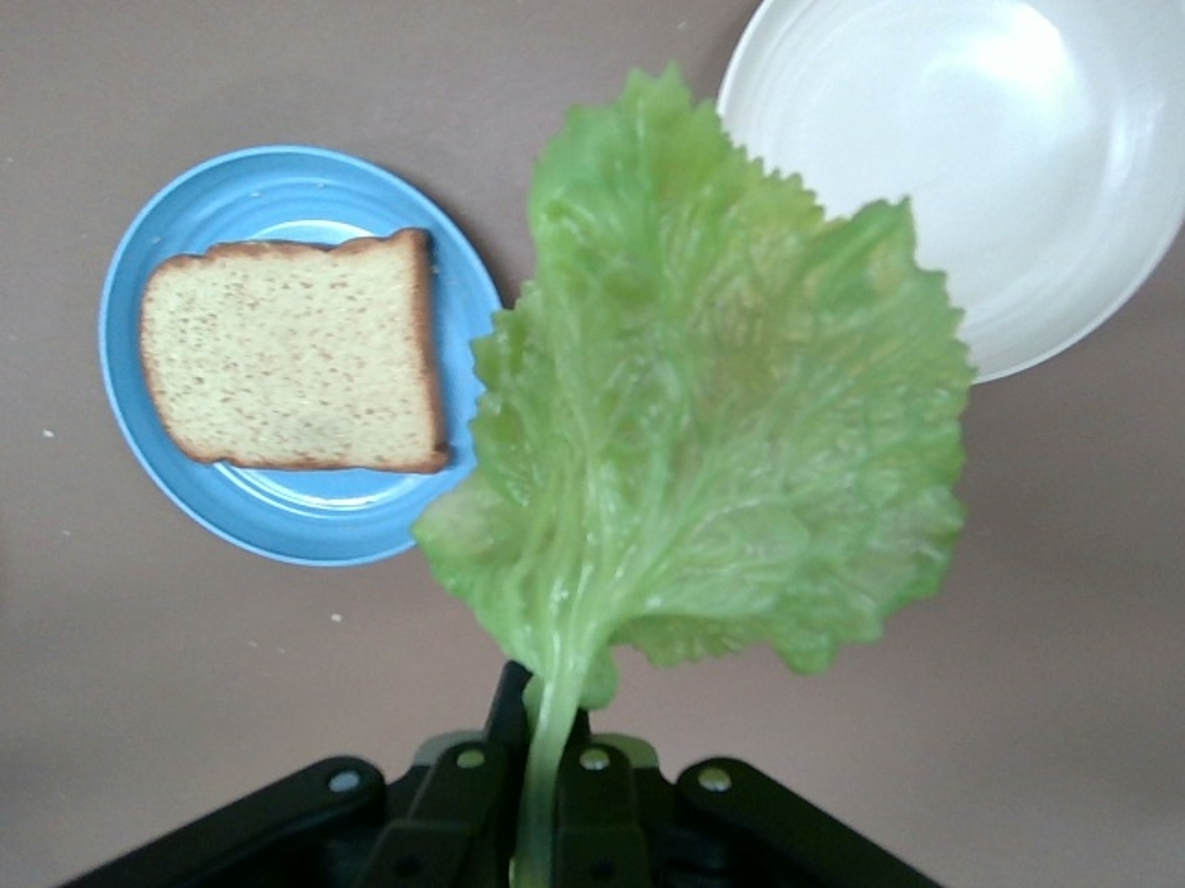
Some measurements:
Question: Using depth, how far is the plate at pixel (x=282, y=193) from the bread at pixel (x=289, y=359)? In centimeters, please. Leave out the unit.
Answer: 7.6

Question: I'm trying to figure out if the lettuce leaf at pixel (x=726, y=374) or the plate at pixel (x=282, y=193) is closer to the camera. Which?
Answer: lettuce leaf

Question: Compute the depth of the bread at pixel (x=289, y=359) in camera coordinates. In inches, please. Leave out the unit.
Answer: 13.1

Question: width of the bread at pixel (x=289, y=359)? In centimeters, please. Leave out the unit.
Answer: 14.1

